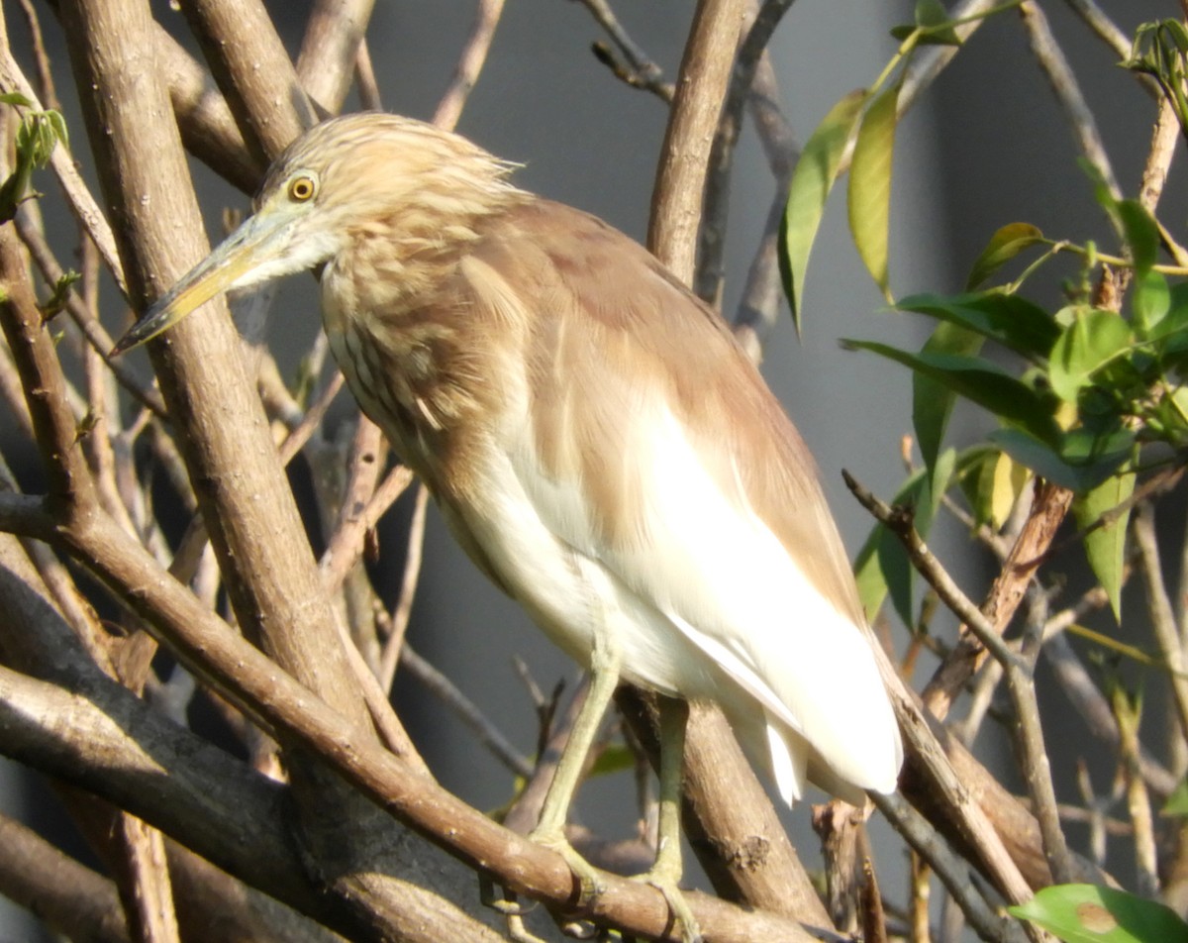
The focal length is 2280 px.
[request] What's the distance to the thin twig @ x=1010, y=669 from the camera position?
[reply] 64.0 centimeters
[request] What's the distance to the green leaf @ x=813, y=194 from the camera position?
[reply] 64.9 centimeters
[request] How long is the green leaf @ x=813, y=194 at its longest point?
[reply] 6.9 centimeters
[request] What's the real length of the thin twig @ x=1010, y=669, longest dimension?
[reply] 13.3 centimeters
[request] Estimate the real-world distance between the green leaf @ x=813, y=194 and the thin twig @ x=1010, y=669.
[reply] 14.5 centimeters
